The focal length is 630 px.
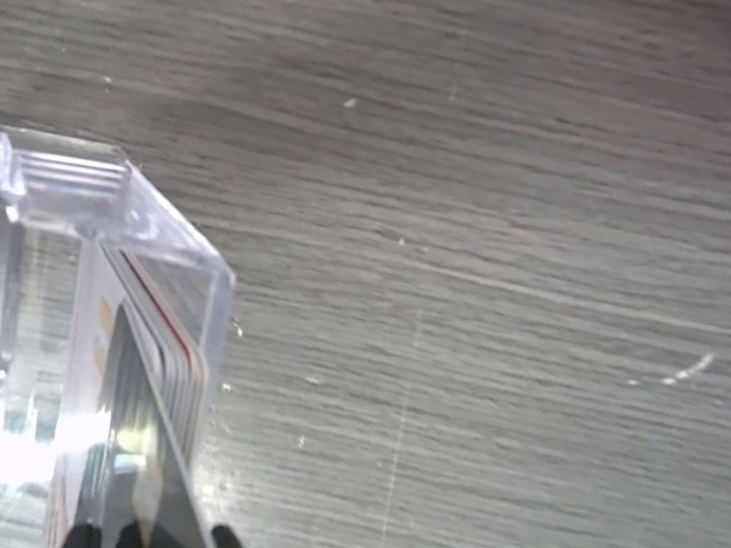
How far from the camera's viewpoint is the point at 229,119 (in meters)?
0.140

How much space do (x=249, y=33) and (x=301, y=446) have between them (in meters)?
0.098

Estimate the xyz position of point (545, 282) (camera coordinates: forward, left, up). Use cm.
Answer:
(17.0, -3.9, -0.1)

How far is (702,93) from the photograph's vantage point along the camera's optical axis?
0.164 metres

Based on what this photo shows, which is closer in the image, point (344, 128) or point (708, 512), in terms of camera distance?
point (344, 128)

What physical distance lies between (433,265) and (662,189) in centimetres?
5.2

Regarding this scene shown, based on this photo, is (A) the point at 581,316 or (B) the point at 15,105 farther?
(A) the point at 581,316

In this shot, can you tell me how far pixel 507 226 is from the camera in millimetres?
163

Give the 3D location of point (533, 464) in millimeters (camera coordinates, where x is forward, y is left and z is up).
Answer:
(184, -38, -43)

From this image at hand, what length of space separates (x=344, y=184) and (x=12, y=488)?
114mm

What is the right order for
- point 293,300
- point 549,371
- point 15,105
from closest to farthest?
1. point 15,105
2. point 293,300
3. point 549,371

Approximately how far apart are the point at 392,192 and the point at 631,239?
0.055m

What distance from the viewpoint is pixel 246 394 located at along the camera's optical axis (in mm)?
161

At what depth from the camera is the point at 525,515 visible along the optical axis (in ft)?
0.616

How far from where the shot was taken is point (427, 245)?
160 millimetres

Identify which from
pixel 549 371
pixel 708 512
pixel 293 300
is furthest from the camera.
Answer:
pixel 708 512

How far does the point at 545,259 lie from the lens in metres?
0.168

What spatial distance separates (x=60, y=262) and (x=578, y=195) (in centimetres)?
12.1

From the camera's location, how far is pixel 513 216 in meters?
0.163

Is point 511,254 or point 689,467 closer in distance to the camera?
point 511,254

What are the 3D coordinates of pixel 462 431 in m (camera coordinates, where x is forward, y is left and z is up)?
(0.177, -0.021, -0.036)

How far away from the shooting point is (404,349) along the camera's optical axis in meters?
0.167

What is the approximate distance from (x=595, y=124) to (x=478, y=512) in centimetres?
9.4
